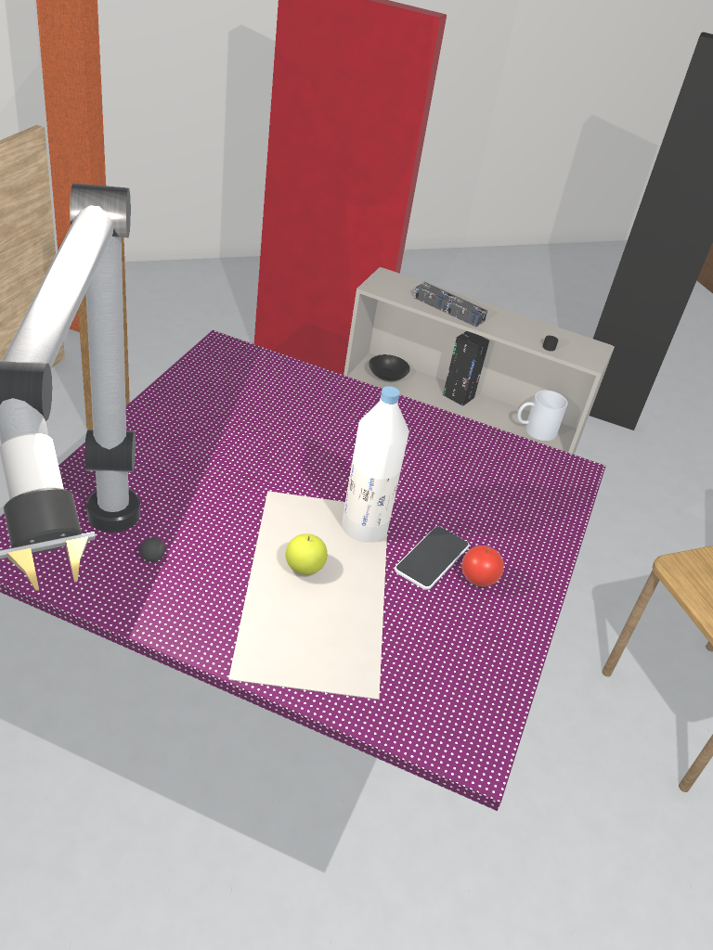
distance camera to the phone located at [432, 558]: 5 feet
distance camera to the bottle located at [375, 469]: 5 feet
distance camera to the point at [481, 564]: 5 feet
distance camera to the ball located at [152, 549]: 5 feet
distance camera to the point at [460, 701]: 5 feet
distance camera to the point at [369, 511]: 5 feet
